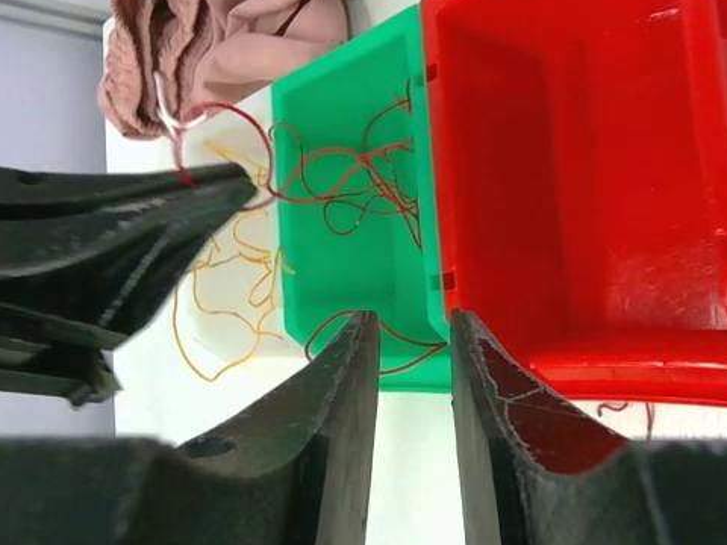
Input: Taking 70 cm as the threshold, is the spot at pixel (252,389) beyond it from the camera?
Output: no
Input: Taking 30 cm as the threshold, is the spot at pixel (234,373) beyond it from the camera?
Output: yes
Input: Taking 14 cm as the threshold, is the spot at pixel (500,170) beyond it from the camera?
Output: yes
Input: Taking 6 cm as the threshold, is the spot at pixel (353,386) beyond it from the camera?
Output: yes
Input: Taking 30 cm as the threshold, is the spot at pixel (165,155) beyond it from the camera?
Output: yes
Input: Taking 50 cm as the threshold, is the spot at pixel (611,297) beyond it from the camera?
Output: no
